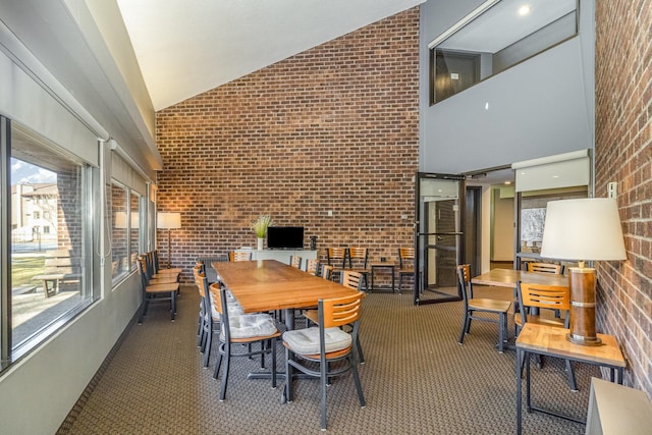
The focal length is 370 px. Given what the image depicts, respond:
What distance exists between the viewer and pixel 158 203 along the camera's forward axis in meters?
7.41

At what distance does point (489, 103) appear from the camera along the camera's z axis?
558 cm

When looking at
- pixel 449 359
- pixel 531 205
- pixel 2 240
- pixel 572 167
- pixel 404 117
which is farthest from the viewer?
pixel 404 117

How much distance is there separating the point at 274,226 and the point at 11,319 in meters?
5.25

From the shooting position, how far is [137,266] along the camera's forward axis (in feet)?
18.3

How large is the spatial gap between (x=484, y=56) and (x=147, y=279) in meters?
6.01

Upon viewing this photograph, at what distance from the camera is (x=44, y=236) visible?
8.63 ft

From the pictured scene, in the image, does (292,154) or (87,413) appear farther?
(292,154)

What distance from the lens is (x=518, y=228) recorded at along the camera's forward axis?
5.35 m

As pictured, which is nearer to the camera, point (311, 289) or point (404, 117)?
point (311, 289)

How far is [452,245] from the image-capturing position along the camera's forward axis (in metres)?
6.59

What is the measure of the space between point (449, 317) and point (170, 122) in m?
6.27

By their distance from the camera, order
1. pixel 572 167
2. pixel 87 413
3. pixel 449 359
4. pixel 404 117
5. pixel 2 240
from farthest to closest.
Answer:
pixel 404 117 → pixel 572 167 → pixel 449 359 → pixel 87 413 → pixel 2 240

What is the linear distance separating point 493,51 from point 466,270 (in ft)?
11.4

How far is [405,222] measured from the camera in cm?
723

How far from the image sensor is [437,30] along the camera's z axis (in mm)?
6582

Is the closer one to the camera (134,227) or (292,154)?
(134,227)

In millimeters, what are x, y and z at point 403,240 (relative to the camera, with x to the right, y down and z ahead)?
(1517, 456, 7223)

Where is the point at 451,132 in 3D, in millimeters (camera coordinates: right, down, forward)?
(2160, -1452, 6371)

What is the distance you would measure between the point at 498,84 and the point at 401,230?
3043 millimetres

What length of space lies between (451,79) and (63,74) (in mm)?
5704

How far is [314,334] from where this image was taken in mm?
2879

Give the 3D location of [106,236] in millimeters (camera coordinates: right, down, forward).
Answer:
(-2253, 199, 3809)
